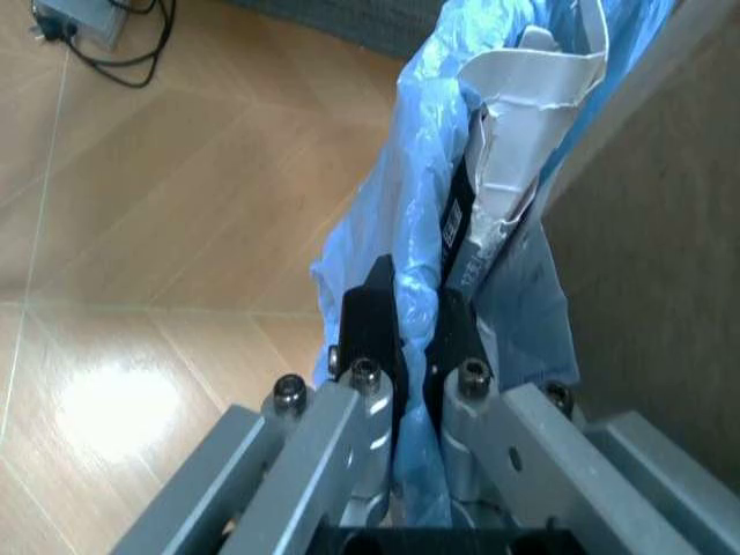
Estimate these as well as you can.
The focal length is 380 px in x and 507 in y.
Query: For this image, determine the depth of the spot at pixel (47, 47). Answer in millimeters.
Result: The spot at pixel (47, 47) sits 825 millimeters from the camera.
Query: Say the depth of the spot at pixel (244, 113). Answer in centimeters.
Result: The estimated depth of the spot at pixel (244, 113) from the camera is 94.3 centimeters.
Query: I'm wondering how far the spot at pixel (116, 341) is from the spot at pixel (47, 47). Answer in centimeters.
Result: The spot at pixel (47, 47) and the spot at pixel (116, 341) are 52.3 centimeters apart.
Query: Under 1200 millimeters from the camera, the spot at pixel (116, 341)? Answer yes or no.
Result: yes
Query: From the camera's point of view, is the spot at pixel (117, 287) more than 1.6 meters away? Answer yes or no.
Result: no
